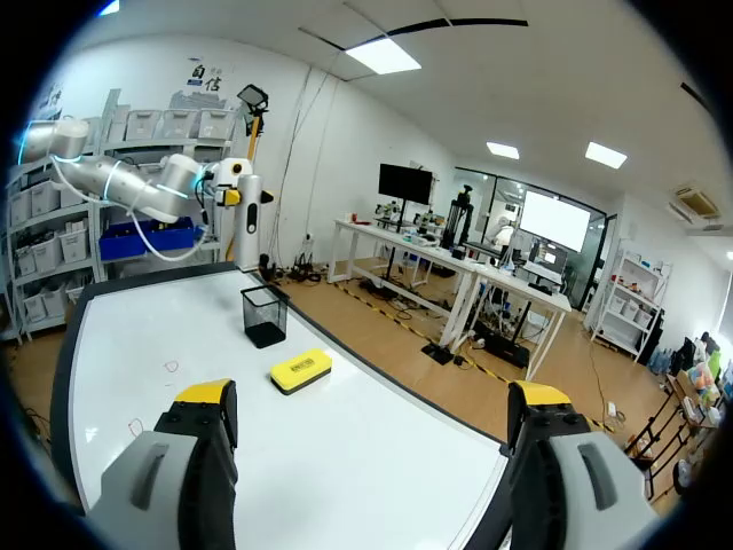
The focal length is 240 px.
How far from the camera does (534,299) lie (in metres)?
1.373

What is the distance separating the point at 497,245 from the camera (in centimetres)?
291.1

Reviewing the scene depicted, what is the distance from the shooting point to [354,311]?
2321 millimetres

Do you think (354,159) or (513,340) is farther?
(354,159)

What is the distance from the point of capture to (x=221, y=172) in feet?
1.311

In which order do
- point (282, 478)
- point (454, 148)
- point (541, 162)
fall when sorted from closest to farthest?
point (282, 478)
point (541, 162)
point (454, 148)

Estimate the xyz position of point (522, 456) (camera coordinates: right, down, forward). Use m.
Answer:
(0.044, 0.052, 0.047)

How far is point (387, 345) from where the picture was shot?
1881 mm

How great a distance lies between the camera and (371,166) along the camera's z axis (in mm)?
3368

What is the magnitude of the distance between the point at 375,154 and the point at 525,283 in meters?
2.814

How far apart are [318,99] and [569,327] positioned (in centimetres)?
480.1

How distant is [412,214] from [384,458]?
12.297 ft

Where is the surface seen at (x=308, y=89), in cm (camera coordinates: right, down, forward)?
(-74.3, -221.9, 209.3)

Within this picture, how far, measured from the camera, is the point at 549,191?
4.045 m

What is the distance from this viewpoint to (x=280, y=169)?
2.325m

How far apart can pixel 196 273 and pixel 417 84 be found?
313.6 centimetres

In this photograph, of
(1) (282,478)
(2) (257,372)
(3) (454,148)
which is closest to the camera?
(1) (282,478)

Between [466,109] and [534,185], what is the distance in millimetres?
2875

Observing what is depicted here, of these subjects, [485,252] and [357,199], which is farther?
[357,199]

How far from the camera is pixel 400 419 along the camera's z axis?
1.097ft

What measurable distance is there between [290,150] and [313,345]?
256.6 cm

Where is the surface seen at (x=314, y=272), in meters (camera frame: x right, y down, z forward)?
(-0.736, -0.108, 3.004)

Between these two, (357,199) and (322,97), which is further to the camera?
(357,199)
